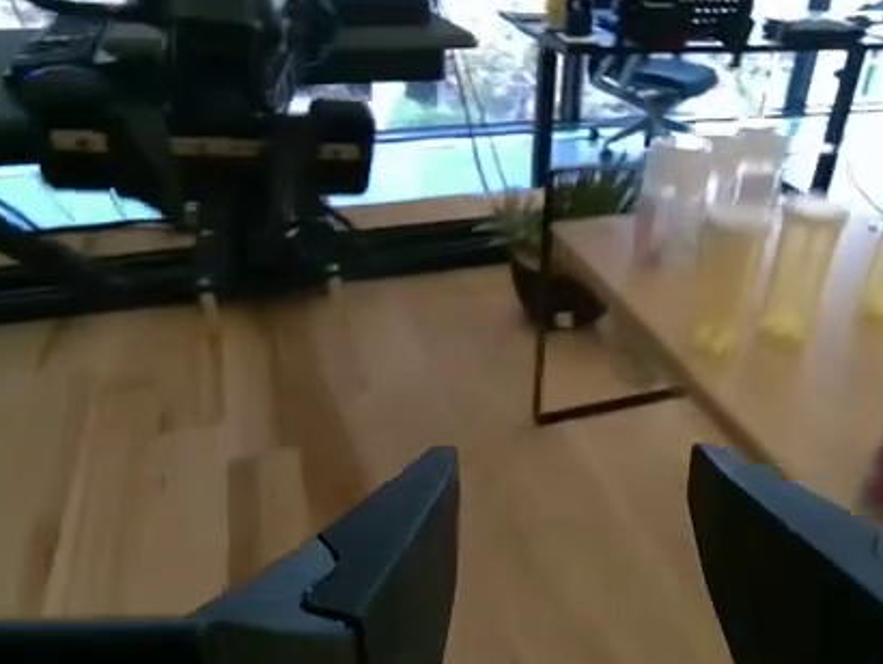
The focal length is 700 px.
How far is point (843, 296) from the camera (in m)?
0.358
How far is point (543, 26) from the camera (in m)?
2.389
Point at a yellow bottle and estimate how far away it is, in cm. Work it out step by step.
Position in the image: (815, 218)
Opposite edges: (778, 339), (819, 199)
Apparent size = √((819 − 778)² + (339 − 199)²) = 146 px
Physical size ≈ 6.4 cm
Depth = focal length × physical size ÷ apparent size = 700 × 6.4 ÷ 146 = 30.7 cm
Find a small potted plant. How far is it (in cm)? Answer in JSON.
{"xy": [595, 190], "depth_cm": 58.0}
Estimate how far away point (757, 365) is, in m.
0.299
